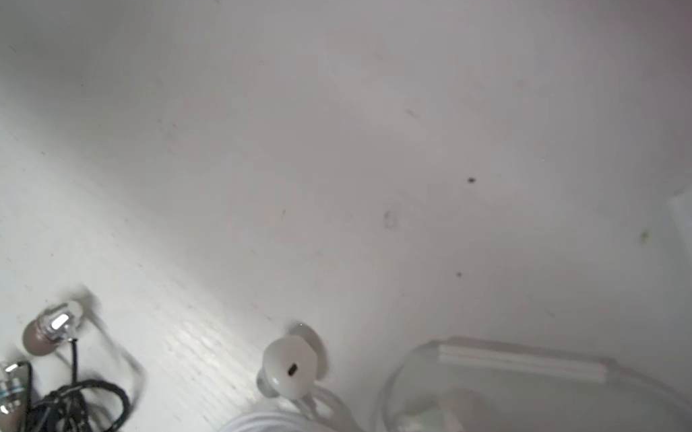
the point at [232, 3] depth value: 13.5 centimetres
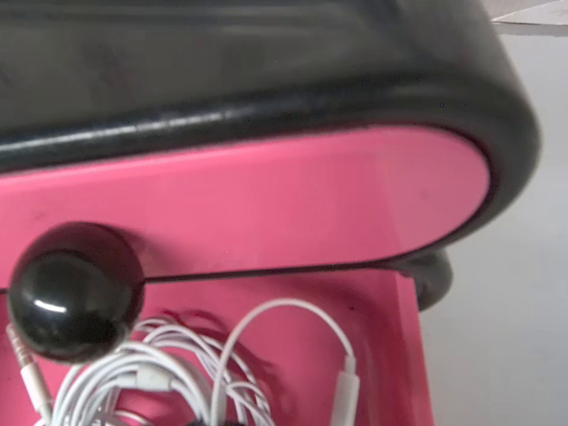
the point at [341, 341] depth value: 15.4 centimetres
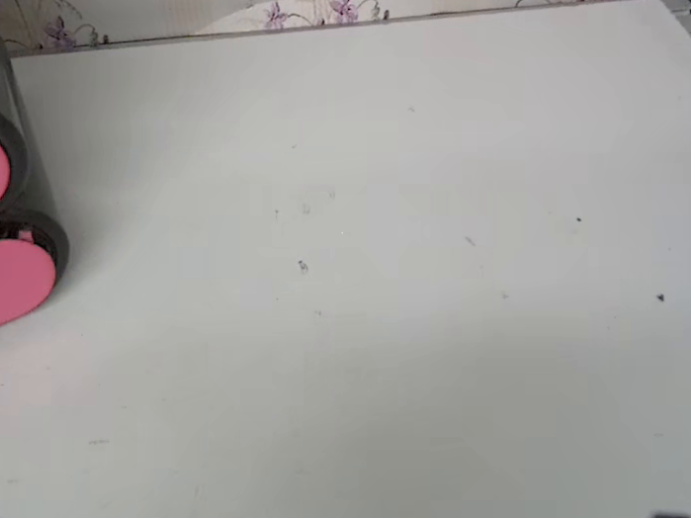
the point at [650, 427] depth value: 31.0 centimetres
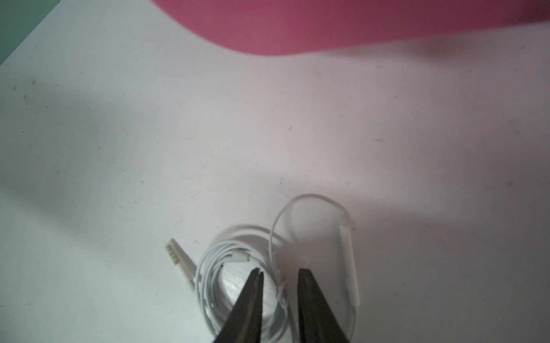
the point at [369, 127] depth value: 10.3 centimetres
